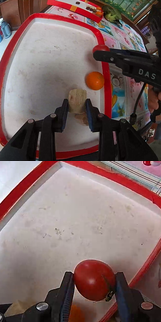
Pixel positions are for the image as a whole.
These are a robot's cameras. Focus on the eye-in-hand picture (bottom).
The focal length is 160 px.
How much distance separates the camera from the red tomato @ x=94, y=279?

approx. 10.3 centimeters

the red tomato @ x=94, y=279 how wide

approx. 2.9 centimeters

